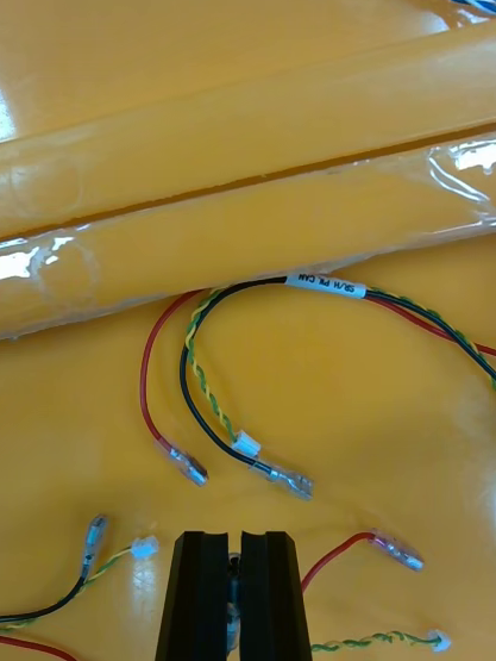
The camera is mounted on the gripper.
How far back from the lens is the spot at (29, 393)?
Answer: 15.2 cm
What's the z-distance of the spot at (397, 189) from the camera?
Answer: 7.6 cm
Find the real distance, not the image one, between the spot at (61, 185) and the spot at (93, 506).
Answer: 12.2 cm
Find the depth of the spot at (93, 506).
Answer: 16.1 cm
